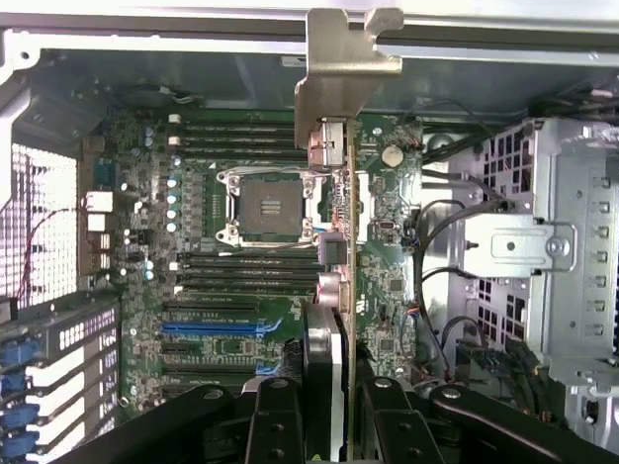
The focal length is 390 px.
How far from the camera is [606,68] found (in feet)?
0.77

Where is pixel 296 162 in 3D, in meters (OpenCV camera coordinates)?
(-0.012, -0.064, 0.362)

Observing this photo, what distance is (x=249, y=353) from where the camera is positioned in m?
0.37

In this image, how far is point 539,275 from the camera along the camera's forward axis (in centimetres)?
29.4

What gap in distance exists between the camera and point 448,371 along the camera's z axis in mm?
349

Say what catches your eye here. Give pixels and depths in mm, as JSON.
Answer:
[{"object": "gpu", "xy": [325, 360], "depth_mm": 118}]

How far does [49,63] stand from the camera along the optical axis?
0.24 meters

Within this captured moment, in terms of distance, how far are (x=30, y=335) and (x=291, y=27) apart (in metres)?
0.26

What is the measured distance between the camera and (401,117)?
361mm

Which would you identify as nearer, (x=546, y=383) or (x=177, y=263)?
(x=546, y=383)

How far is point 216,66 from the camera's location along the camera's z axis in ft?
0.83

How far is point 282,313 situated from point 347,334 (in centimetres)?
24.7

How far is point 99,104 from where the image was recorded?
30.9cm

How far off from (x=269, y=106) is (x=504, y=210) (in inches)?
8.70

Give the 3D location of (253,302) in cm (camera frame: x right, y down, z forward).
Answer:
(-5.3, 6.6, 36.6)

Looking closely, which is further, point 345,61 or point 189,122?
point 189,122

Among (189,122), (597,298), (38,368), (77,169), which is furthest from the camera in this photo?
(189,122)

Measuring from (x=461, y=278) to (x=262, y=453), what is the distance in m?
0.35
